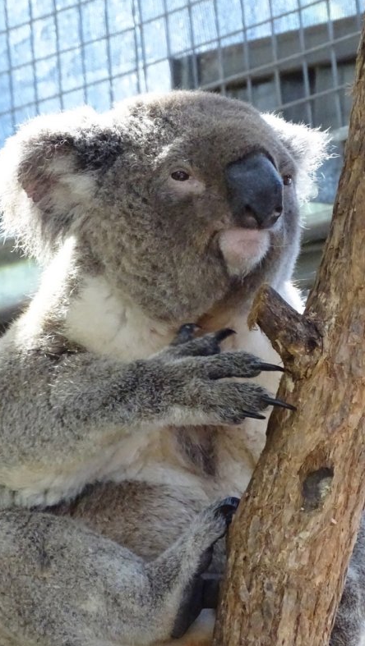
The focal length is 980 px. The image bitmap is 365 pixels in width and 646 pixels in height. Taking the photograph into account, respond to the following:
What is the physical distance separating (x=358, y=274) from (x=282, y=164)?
3.17 feet

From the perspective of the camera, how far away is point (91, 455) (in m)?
2.47

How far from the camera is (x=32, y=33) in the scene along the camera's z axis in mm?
5285

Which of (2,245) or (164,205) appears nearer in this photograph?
(164,205)

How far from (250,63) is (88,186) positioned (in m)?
2.46

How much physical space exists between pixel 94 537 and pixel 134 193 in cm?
93

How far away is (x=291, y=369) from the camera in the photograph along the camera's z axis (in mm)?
2041

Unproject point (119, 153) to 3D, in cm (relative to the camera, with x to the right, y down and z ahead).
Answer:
(-18, -48, 276)

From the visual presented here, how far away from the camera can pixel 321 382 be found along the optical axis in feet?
6.54

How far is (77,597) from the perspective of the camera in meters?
2.40

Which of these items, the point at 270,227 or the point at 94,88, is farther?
the point at 94,88

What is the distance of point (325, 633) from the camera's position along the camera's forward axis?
6.65 feet

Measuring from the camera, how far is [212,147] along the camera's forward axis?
263 centimetres

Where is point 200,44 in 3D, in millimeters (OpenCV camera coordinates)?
(94, -1418, 4976)

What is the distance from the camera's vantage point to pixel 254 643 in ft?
6.62

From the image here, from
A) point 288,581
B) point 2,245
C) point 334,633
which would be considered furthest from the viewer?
point 2,245

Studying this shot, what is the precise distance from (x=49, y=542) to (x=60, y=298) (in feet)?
2.17

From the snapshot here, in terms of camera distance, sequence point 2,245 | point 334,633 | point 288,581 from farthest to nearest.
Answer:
point 2,245 → point 334,633 → point 288,581

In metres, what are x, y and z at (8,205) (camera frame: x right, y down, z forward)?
(-0.51, -0.35, 2.88)

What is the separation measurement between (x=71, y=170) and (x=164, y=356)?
699 mm

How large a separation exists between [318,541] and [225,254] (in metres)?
0.89

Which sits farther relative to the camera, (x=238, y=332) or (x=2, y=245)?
(x=2, y=245)

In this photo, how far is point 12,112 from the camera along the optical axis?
525 cm
